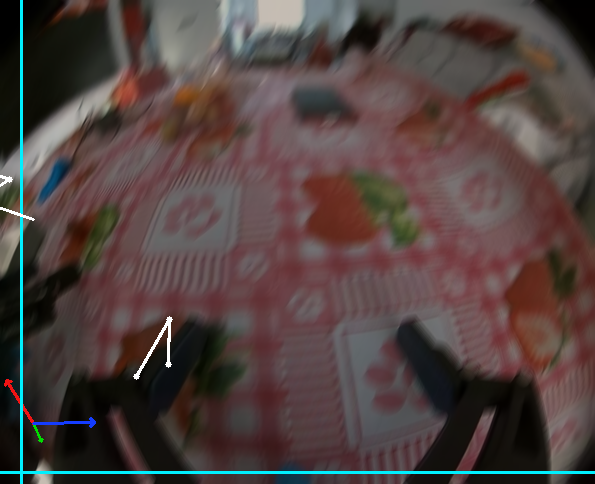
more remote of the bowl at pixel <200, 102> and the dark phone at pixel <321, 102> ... dark phone
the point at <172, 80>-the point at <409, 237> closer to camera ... point at <409, 237>
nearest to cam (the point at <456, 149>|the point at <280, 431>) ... point at <280, 431>
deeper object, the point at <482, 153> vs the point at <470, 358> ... point at <482, 153>
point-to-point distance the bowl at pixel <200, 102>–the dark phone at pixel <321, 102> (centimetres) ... 16.6
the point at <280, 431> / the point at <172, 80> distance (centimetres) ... 347.1
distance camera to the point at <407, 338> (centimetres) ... 9.4
